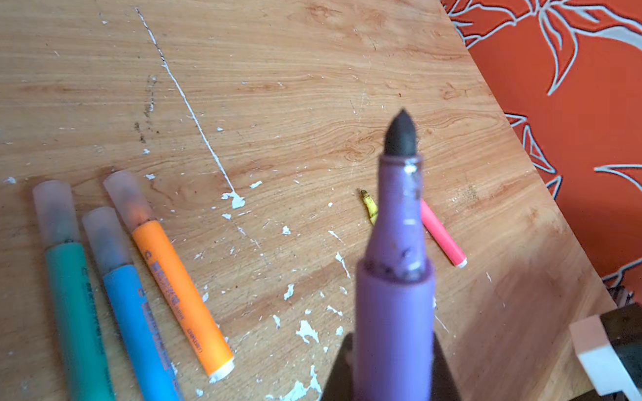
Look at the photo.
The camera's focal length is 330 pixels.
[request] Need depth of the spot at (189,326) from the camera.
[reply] approximately 0.221 m
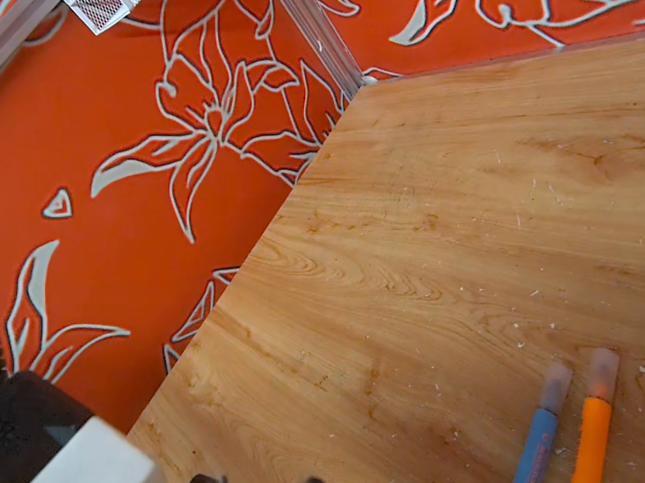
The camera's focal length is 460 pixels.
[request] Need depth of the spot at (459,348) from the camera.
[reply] approximately 0.425 m
